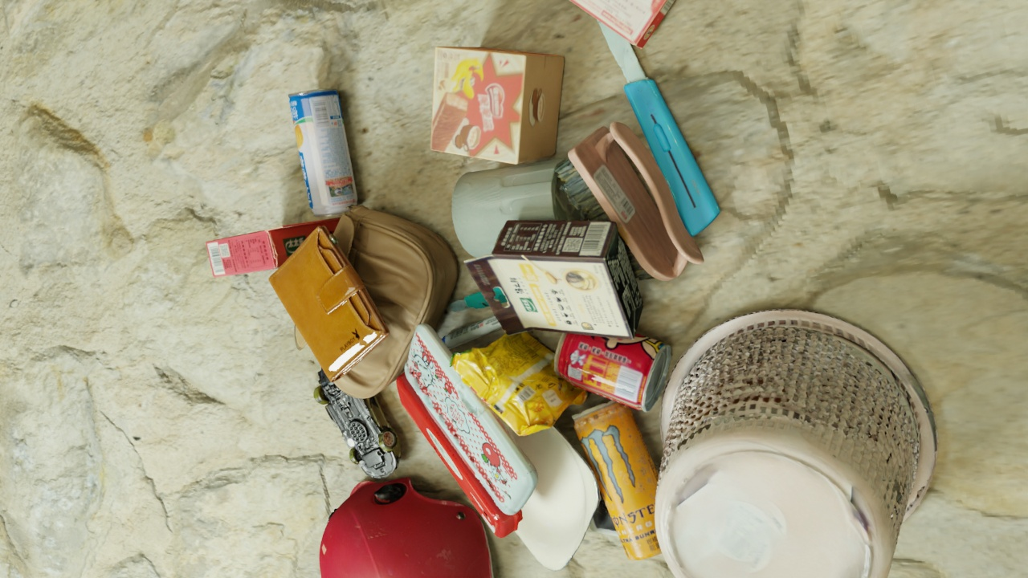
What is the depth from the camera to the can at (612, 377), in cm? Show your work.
Edges: (557, 344), (666, 381)
Actual span parallel to the image plane ~ 10.7 cm
Apparent span = sqrt((666 - 557)**2 + (381 - 344)**2) = 115 px
Focal length ~ 740 px
Depth = focal length * actual span / apparent span = 740 * 10.7 / 115 = 68.9 cm
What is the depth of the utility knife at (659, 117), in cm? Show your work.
Edges: (600, 23), (699, 234)
Actual span parallel to the image plane ~ 20.1 cm
Apparent span = sqrt((699 - 600)**2 + (234 - 23)**2) = 233 px
Depth = focal length * actual span / apparent span = 740 * 20.1 / 233 = 63.8 cm
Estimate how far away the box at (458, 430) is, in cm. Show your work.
Edges: (408, 358), (523, 518)
Actual span parallel to the image plane ~ 20.0 cm
Apparent span = sqrt((523 - 408)**2 + (518 - 358)**2) = 197 px
Depth = focal length * actual span / apparent span = 740 * 20.0 / 197 = 75.1 cm
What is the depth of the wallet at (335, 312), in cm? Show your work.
Edges: (295, 250), (365, 356)
Actual span parallel to the image plane ~ 12.8 cm
Apparent span = sqrt((365 - 295)**2 + (356 - 250)**2) = 127 px
Depth = focal length * actual span / apparent span = 740 * 12.8 / 127 = 74.6 cm
